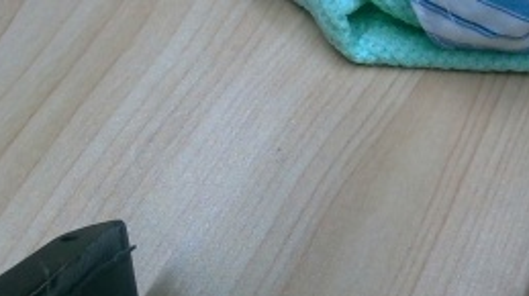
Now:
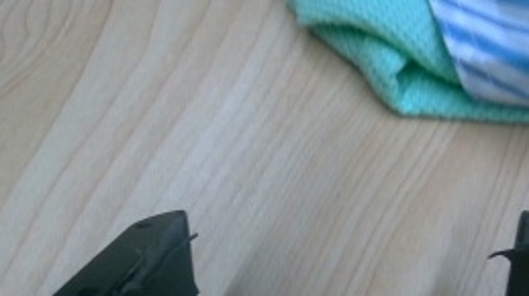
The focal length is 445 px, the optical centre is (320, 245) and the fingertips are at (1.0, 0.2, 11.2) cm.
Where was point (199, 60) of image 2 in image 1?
[138, 9]
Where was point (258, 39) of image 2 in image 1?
out of view
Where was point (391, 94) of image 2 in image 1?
[342, 39]
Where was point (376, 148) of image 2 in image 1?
[326, 99]
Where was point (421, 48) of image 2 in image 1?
out of view
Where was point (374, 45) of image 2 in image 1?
out of view
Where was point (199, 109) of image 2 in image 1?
[133, 59]
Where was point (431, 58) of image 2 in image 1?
out of view
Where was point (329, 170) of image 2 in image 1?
[272, 123]
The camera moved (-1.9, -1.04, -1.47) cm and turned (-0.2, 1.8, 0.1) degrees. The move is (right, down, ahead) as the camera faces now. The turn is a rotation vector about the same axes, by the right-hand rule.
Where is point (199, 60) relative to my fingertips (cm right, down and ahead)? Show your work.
Match in image 1: (138, 9)
Lens distortion: small
With the camera's turn undone = (138, 9) rotated by (0.2, -1.8, -0.1) degrees = (121, 4)
Shift in x = 121 − 199 = -78 px
Pixels from centre = 121 − 320 = -199 px
Depth = (focal length × move right − pixels from centre × move ahead) ÷ shift = (445 × (-1.9) − (-199) × (-1.47)) ÷ (-78) = (-845.5 − 292.53) ÷ (-78) = -1138.03 ÷ (-78) = 14.6 cm
Right of the camera = (x − centre x) × depth ÷ focal length = (199 − 320) × 14.6 ÷ 445 = -4.0 cm
Down from the camera = (y − centre y) × depth ÷ focal length = (60 − 245) × 14.6 ÷ 445 = -6.1 cm
Offset = (right, down, depth) − fingertips = (-4.0, -6.1, 14.6) − (1.0, 0.2, 11.2) = (-5.0, -6.3, 3.4) cm
Would closing now pinch that exact spot? no
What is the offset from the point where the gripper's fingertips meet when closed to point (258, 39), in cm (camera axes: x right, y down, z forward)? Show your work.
Match in image 1: out of view, so can't triangulate
Depth ≈ 14.8 cm
Right of the camera = (x − centre x) × depth ÷ focal length = (258 − 320) × 14.8 ÷ 445 = -2.1 cm
Down from the camera = (y − centre y) × depth ÷ focal length = (39 − 245) × 14.8 ÷ 445 = -6.9 cm
Offset = (right, down, depth) − fingertips = (-2.1, -6.9, 14.8) − (1.0, 0.2, 11.2) = (-3.1, -7.1, 3.6) cm
Would closing now pinch that exact spot? no
